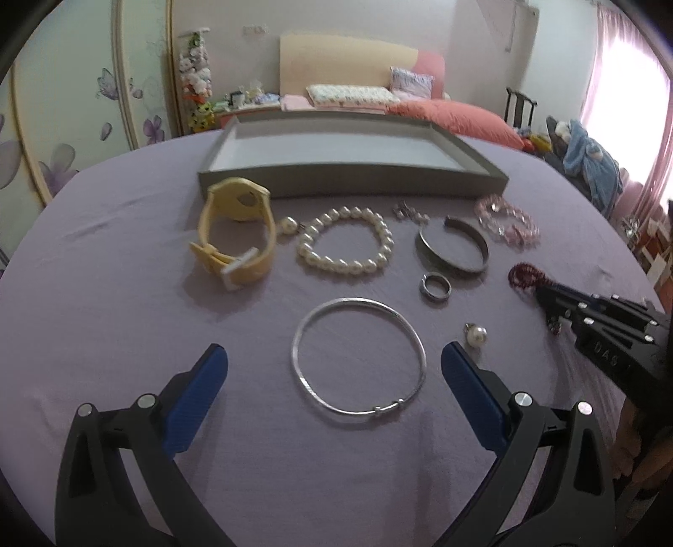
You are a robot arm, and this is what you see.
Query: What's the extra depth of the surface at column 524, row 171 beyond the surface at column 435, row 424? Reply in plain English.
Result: The surface at column 524, row 171 sits 266 millimetres further back.
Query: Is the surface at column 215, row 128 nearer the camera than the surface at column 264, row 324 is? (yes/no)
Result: no
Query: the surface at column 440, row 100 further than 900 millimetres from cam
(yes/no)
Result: yes
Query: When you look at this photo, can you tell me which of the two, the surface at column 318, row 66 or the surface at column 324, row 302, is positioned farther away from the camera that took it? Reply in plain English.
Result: The surface at column 318, row 66 lies farther out.
